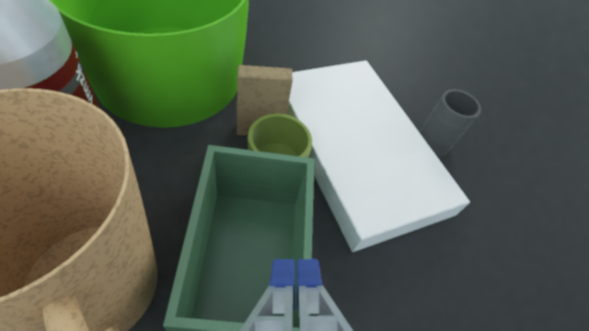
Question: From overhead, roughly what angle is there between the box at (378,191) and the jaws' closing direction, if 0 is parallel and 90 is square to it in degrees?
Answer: 68

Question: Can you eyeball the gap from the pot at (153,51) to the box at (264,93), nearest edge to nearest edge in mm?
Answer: 16

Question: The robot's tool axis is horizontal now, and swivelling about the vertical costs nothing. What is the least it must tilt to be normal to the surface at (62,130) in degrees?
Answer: 4

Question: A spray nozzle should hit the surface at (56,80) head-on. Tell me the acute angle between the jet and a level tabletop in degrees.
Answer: 0

